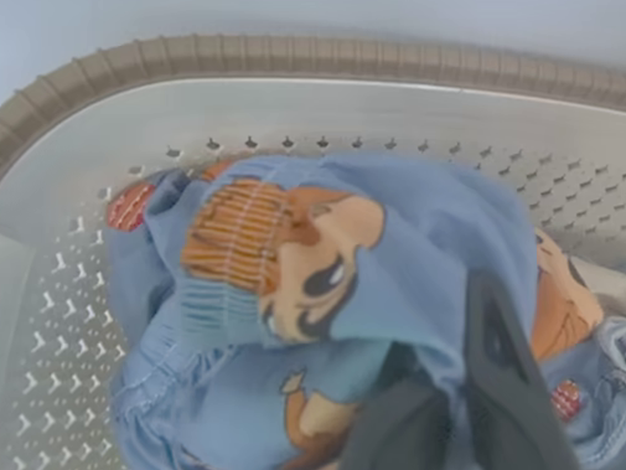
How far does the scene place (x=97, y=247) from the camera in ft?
0.72

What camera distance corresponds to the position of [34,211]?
19.9 centimetres

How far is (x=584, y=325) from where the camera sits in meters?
0.25

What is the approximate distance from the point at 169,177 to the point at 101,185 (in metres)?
0.02

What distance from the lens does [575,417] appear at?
24.4cm

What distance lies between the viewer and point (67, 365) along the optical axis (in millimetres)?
225

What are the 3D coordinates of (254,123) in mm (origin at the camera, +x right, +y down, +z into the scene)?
(-18, -36, 205)

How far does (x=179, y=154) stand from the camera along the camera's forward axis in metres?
0.21

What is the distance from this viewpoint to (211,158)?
0.705 ft

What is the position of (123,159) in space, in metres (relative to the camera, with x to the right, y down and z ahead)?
(-0.057, -0.024, 0.208)

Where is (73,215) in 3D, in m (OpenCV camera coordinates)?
(-0.072, -0.007, 0.211)

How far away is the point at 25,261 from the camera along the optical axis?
202mm

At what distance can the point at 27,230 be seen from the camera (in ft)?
0.66
